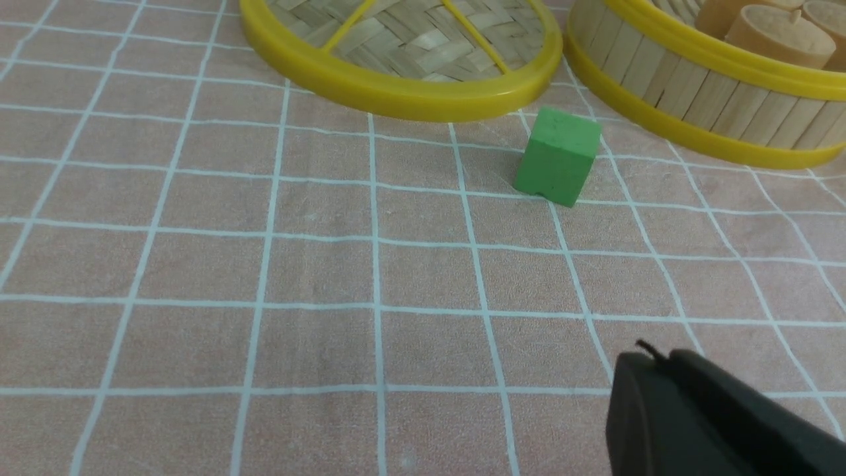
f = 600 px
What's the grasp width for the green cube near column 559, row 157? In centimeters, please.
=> 3.4 centimeters
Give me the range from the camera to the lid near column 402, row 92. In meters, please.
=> 0.338 meters
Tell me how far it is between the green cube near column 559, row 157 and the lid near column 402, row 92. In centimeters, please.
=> 9.8 centimeters
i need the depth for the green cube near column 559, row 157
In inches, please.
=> 11.9 inches
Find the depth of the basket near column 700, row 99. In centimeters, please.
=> 36.3 centimeters
